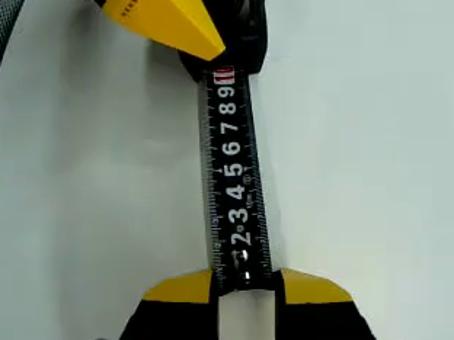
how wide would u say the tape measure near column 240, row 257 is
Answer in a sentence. The breadth of the tape measure near column 240, row 257 is about 0.9 inches.
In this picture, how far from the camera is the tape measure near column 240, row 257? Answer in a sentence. The photo places the tape measure near column 240, row 257 at a depth of 4.6 inches.
